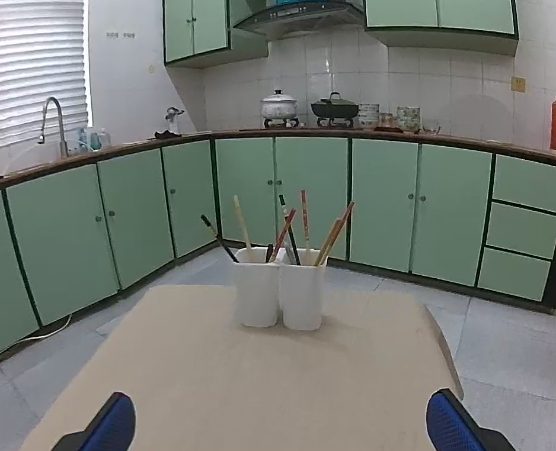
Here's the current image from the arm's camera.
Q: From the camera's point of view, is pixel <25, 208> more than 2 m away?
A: nope
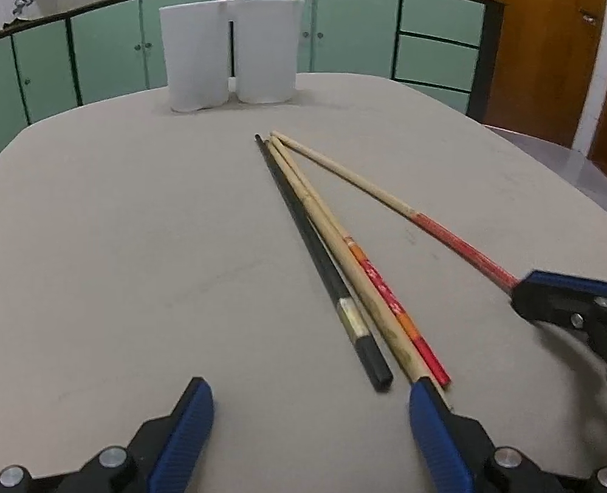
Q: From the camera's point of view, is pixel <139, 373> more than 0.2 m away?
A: nope
